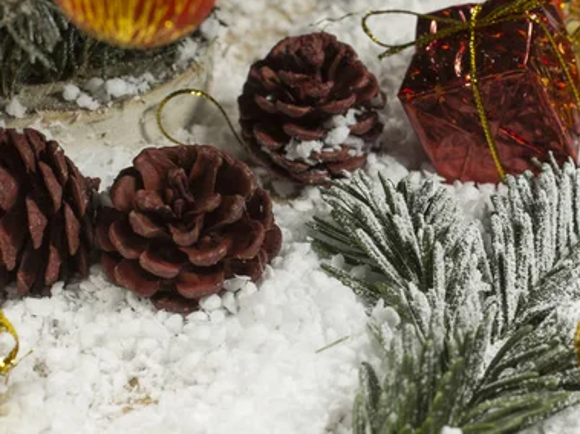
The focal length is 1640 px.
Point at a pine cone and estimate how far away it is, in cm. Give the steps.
Position in the image: (185, 225)
Endpoints: (100, 246), (270, 205)
Span in pixels = √((270 - 100)² + (246 - 205)²) = 175 px
Physical span ≈ 3.1 cm
Depth = focal length × physical span / span in pixels = 1640 × 3.1 / 175 = 29.1 cm
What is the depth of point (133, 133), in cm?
32.9
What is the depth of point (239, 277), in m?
0.300
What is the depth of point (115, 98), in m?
0.321
